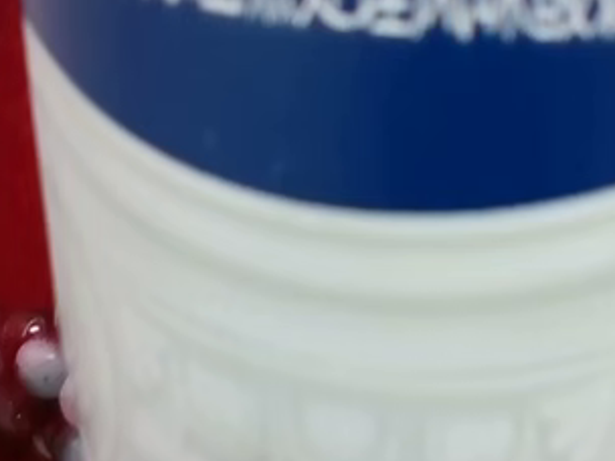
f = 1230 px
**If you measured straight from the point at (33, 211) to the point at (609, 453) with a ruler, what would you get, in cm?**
37.3 cm.

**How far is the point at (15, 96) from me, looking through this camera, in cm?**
43.7 cm.

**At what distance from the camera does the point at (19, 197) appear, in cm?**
42.7 cm.

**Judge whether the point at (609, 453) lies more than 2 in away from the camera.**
Yes.

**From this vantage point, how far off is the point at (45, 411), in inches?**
14.5 in.

